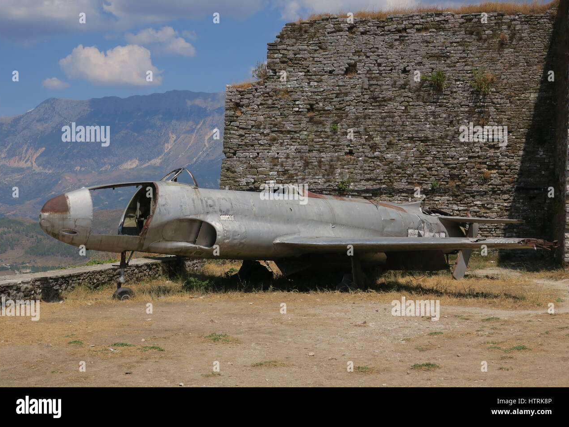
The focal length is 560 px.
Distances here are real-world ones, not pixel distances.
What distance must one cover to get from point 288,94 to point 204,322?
13615mm

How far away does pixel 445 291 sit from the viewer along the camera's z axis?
13.4 m

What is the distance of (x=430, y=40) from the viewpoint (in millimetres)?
20975

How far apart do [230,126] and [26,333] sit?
14.3 m

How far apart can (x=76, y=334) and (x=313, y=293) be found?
613cm

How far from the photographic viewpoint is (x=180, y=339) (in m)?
8.51

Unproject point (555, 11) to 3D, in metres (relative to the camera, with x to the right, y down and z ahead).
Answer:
(9.82, -7.31, 20.40)

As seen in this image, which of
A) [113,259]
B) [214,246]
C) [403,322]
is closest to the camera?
[403,322]

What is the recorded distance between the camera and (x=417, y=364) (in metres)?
6.94

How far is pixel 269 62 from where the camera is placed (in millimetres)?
21702

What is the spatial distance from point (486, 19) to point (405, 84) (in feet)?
12.3

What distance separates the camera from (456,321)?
987 cm

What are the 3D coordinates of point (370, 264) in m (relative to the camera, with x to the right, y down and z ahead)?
(2.24, 1.32, 14.67)

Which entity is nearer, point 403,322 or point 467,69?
point 403,322

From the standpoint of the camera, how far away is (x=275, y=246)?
13469 millimetres

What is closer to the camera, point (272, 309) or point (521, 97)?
point (272, 309)

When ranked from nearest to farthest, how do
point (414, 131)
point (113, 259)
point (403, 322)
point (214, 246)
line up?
point (403, 322) → point (214, 246) → point (113, 259) → point (414, 131)

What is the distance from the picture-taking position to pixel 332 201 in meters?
15.1

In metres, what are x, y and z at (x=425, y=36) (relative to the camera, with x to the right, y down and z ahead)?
(5.29, -6.61, 21.02)

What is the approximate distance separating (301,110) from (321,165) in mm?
2225

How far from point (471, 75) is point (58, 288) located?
52.3 ft

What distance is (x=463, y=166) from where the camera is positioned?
2073cm

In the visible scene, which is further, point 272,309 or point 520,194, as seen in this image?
point 520,194
